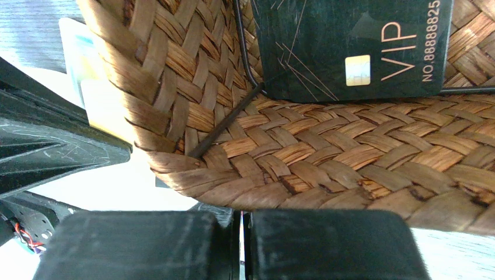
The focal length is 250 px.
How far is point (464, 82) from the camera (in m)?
0.096
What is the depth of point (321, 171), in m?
0.062
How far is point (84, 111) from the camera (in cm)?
13.7
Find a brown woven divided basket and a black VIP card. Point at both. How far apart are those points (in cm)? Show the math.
Brown woven divided basket: pixel (396, 156), depth ~ 6.4 cm
Black VIP card: pixel (349, 49), depth ~ 9.2 cm
Gap in the image plane ~ 3.7 cm
Depth gap = 9.2 - 6.4 = 2.8 cm
Total distance = sqrt(gap in the image plane**2 + depth gap**2) = sqrt(3.7**2 + 2.8**2) = 4.6 cm
